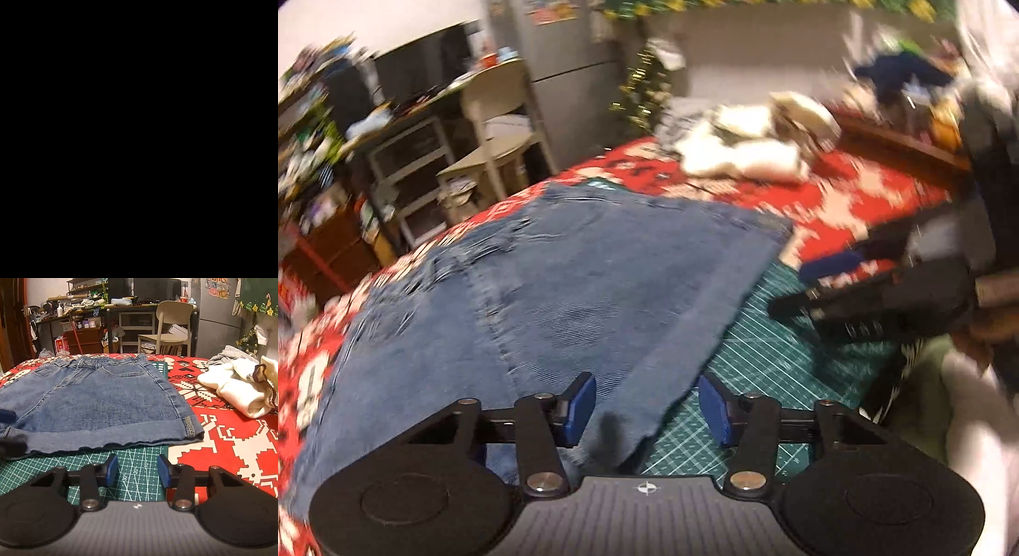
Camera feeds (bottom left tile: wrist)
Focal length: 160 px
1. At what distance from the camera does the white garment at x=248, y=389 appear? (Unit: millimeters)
233 mm
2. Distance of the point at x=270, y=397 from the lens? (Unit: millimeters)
207 mm
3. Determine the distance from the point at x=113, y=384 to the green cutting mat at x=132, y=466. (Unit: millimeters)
185 mm
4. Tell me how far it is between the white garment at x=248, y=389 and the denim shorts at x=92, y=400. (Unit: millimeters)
277 mm
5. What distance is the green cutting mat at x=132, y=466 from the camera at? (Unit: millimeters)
168 mm
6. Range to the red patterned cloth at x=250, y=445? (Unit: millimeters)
188 mm
